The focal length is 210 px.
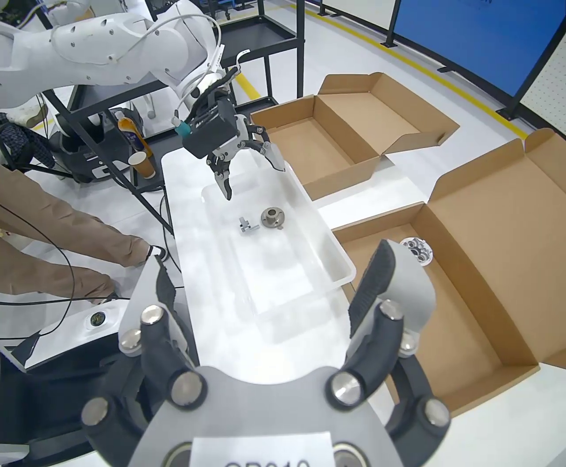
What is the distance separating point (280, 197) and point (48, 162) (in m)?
1.615

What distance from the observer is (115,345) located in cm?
69.3

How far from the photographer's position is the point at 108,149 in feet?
3.745

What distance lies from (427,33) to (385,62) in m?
0.376

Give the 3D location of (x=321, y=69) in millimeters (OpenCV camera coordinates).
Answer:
(413, -1469, 1852)

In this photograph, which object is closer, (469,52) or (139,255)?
(139,255)

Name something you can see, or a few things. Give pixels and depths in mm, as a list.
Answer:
- flange (271, 217): 477 mm
- paper cup (143, 164): 819 mm

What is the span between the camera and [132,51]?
28.0 cm

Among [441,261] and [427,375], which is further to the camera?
[441,261]

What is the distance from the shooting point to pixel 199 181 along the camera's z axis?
57.3cm

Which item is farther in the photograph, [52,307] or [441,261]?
[52,307]

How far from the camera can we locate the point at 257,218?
497 mm

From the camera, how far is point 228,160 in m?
0.381

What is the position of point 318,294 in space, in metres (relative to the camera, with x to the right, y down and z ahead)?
(0.069, 0.106, 0.348)

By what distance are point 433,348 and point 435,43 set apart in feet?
8.014

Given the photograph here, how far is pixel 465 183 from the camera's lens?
0.407 meters

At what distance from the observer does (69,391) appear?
1.813 feet

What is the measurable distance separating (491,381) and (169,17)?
70.2 centimetres
